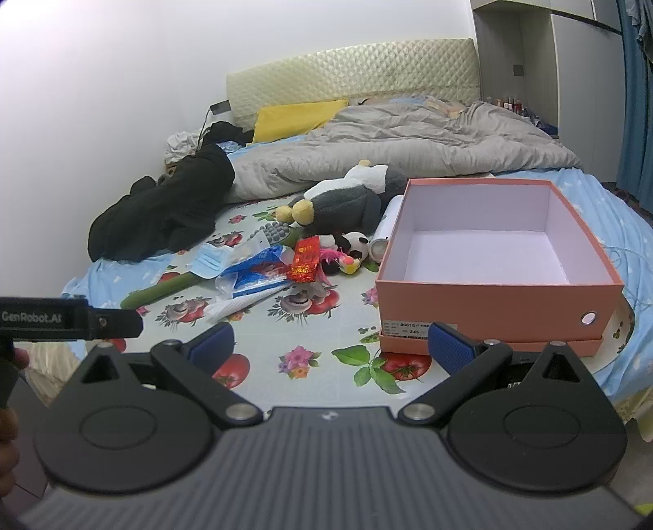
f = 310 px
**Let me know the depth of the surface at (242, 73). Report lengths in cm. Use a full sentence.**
In camera coordinates, the surface at (242, 73) has a depth of 188.3 cm.

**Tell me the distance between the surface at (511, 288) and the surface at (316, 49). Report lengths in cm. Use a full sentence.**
The segment joining the surface at (511, 288) and the surface at (316, 49) has a length of 215.7 cm.

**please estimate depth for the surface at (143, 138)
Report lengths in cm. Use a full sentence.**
The surface at (143, 138) is at a depth of 163.8 cm.

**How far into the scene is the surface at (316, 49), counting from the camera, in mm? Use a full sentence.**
The camera is separated from the surface at (316, 49) by 1806 mm.

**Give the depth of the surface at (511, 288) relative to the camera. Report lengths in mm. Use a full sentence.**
The distance between the lens and the surface at (511, 288) is 274 mm.

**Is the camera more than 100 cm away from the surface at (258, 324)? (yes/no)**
no

